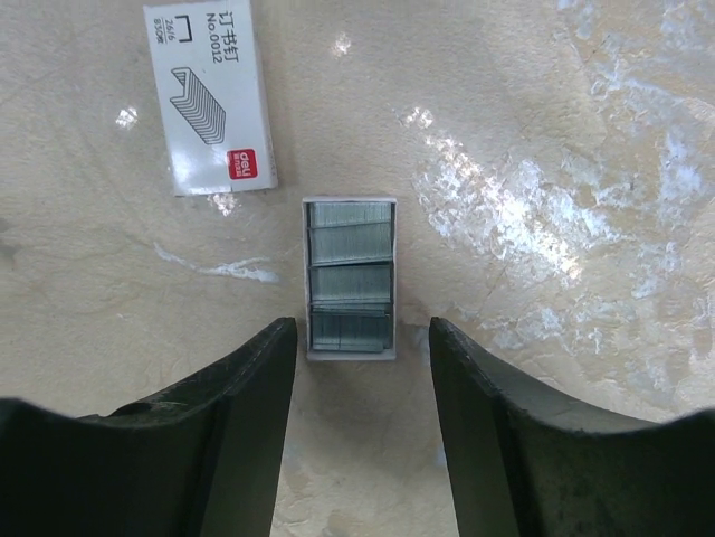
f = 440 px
Prompt: Checking: how far is the staples at 349,281 from my camera right now? Round it. Don't use digits.
Response: Six inches

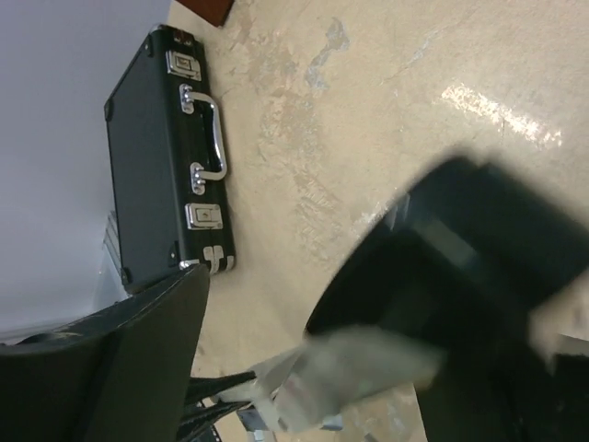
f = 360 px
Prompt: Checking: how far is the black case at 152,157 from my camera right now? Round it. Don't use digits.
Response: Seventeen inches

